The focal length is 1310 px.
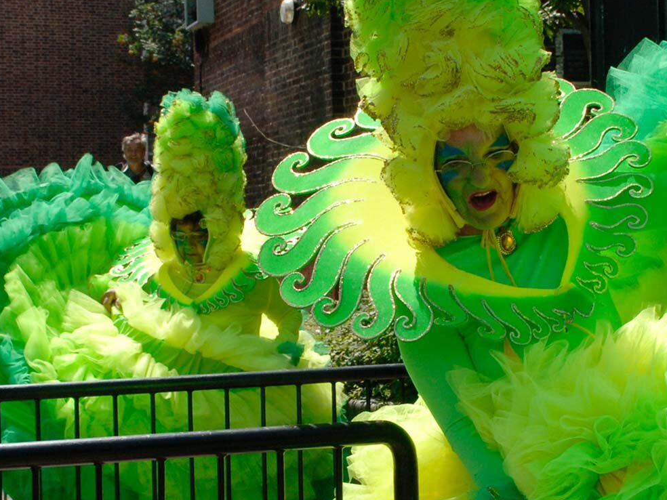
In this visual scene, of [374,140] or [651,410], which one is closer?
[651,410]

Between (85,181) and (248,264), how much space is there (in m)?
1.40

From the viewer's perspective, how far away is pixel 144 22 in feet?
106

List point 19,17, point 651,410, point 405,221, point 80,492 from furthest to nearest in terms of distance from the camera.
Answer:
point 19,17 > point 80,492 > point 405,221 > point 651,410

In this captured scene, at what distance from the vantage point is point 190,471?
430 cm

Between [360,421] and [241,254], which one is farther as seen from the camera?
[241,254]

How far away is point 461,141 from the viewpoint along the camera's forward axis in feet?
9.33

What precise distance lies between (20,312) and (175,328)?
0.87 m

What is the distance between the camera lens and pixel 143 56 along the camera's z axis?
106 ft

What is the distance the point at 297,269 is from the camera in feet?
10.0

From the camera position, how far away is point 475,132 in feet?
9.29

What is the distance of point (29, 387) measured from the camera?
4135 millimetres

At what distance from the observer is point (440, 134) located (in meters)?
2.84

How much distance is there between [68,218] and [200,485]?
5.78ft

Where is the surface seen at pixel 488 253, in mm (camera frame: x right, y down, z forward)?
(327, 10, 2875)

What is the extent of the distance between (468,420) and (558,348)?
0.80 ft

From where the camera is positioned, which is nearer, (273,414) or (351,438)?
(351,438)

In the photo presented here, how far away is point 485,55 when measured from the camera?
2.79 metres

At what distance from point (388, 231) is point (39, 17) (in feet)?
111

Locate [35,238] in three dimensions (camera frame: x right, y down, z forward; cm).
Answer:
(-139, -6, 606)

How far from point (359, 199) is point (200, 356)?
2321mm

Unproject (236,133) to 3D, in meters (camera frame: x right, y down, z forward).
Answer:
(-0.42, -0.50, 5.68)

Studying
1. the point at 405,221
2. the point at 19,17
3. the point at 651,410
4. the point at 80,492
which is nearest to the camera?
the point at 651,410
